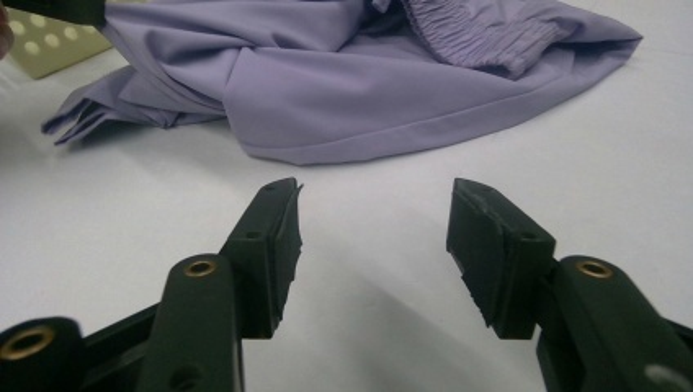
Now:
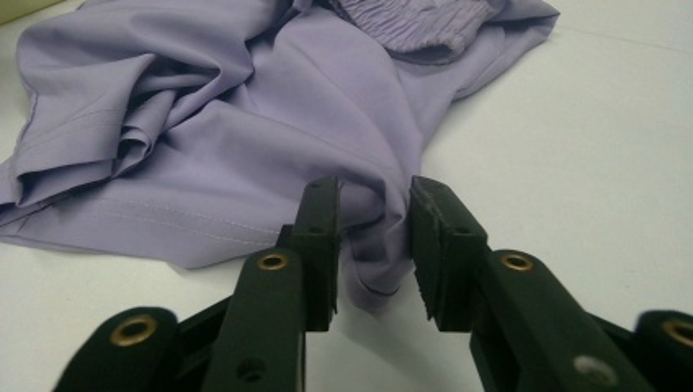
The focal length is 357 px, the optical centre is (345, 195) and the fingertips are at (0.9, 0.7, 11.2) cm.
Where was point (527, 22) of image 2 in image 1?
[603, 45]
